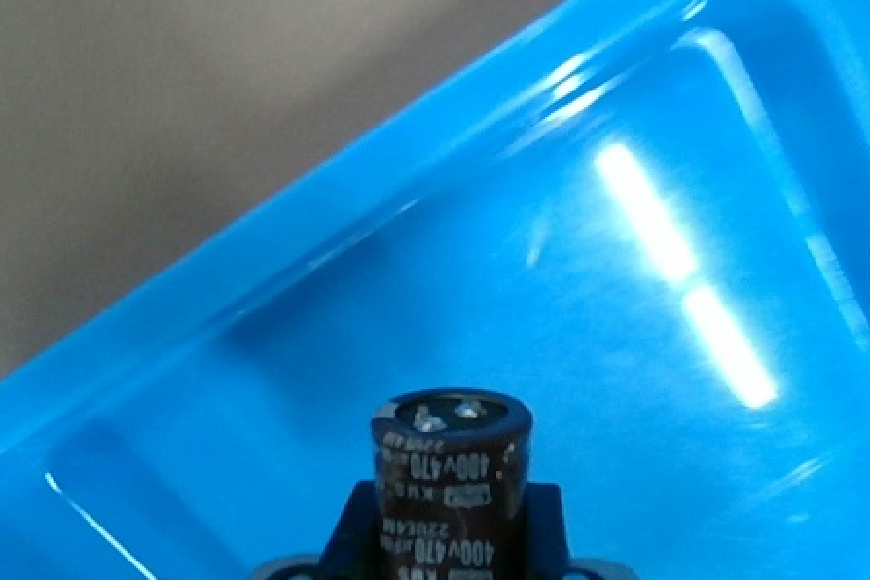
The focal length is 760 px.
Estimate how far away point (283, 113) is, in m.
0.18
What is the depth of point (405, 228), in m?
0.19
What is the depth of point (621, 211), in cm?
19.3
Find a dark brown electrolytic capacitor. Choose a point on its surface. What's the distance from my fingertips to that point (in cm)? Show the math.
Where the fingertips would meet: at (455, 554), depth ≈ 16.4 cm
Dark brown electrolytic capacitor: at (450, 524), depth ≈ 12.6 cm
Forward = object depth - fingertip depth = 12.6 - 16.4 = -3.8 cm
Right of the fingertips ≈ 0.2 cm
Down from the fingertips ≈ -2.0 cm
Straight-line distance = sqrt(forward^2 + right^2 + down^2) = sqrt((-3.8)^2 + 0.2^2 + (-2.0)^2) = 4.3 cm
